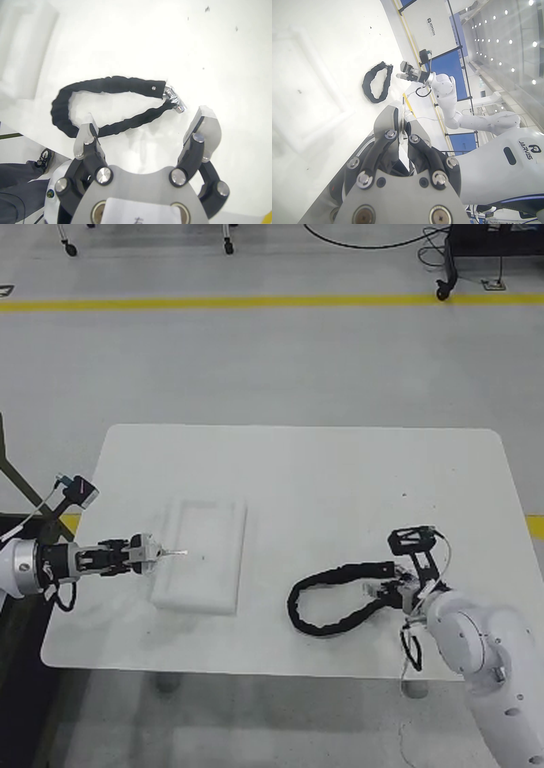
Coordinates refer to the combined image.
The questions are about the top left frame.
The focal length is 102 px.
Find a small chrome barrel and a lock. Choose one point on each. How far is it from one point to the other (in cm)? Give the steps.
Small chrome barrel: pixel (175, 101), depth: about 16.1 cm
Lock: pixel (106, 81), depth: about 19.8 cm
Gap in the image plane: about 12.8 cm
Depth gap = 19.8 - 16.1 = 3.7 cm
Total distance = sqrt(gap in the image plane^2 + depth gap^2) = sqrt(12.8^2 + 3.7^2) = 13.3 cm
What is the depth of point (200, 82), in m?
0.19
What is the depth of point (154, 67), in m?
0.20
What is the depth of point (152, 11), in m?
0.20
